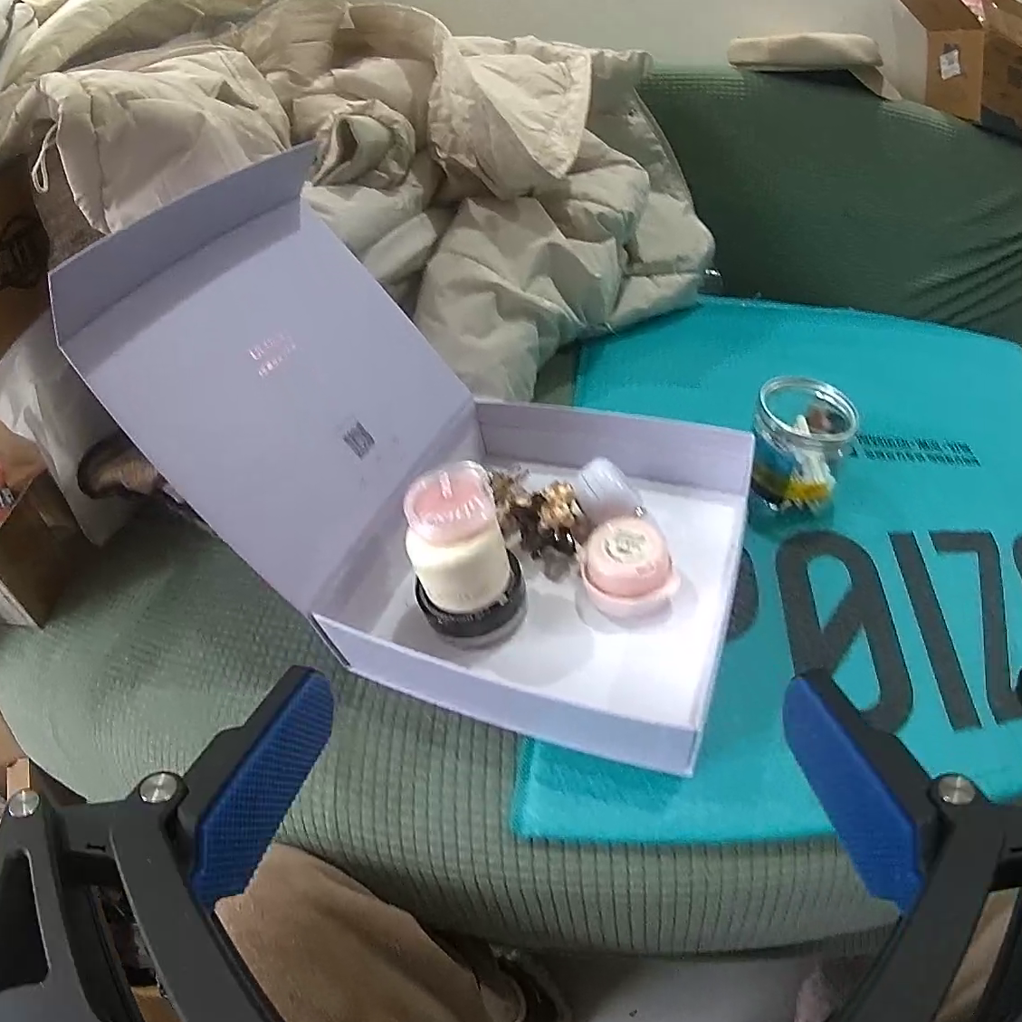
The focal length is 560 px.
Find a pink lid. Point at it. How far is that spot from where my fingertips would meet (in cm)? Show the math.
Where the fingertips would meet: pixel (559, 651), depth: about 13.1 cm
Pink lid: pixel (449, 503), depth: about 29.0 cm
Ahead = object depth - fingertip depth = 29.0 - 13.1 = 15.9 cm
Right of the fingertips: about -5.8 cm
Down from the fingertips: about -3.6 cm
Total distance = sqrt(ahead^2 + right^2 + down^2) = sqrt(15.9^2 + (-5.8)^2 + (-3.6)^2) = 17.3 cm
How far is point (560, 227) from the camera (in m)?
0.502
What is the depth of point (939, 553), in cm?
35.4
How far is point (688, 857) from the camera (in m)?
0.238
